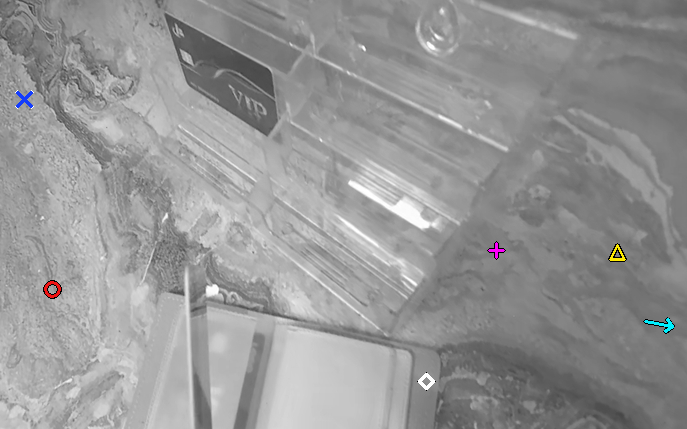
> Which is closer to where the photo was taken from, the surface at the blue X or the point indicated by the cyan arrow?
the point indicated by the cyan arrow
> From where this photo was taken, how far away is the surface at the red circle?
about 278 mm
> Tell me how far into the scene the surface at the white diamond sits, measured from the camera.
about 239 mm
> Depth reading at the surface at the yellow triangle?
about 259 mm
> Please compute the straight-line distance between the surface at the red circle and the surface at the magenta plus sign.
about 283 mm
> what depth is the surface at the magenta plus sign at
about 264 mm
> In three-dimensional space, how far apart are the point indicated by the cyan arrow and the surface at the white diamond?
about 101 mm
